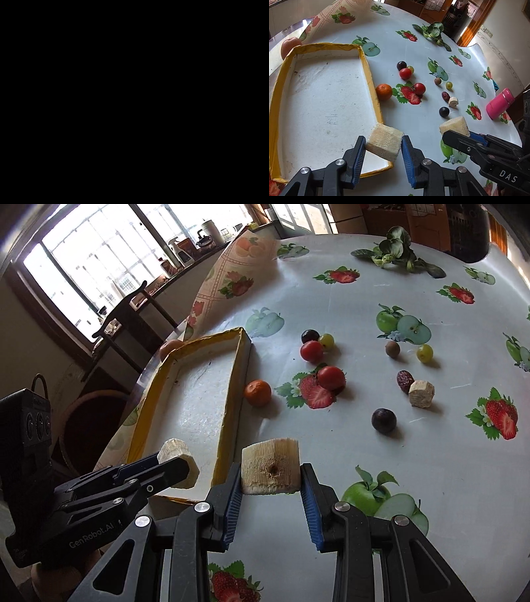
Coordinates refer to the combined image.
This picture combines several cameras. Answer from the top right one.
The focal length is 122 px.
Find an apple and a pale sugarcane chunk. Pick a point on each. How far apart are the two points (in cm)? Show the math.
Apple: at (289, 45), depth ≈ 21.1 cm
Pale sugarcane chunk: at (384, 144), depth ≈ 10.9 cm
Offset in the image plane ≈ 31.2 cm
Depth offset = 21.1 - 10.9 = 10.2 cm
Straight-line distance = √(offset in the image plane² + depth offset²) = √(31.2² + 10.2²) = 32.8 cm
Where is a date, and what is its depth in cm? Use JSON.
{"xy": [446, 96], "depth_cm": 30.9}
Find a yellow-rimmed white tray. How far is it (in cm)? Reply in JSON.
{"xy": [369, 72], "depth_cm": 23.8}
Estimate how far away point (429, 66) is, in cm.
37.1
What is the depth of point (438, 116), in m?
0.278
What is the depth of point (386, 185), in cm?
17.1
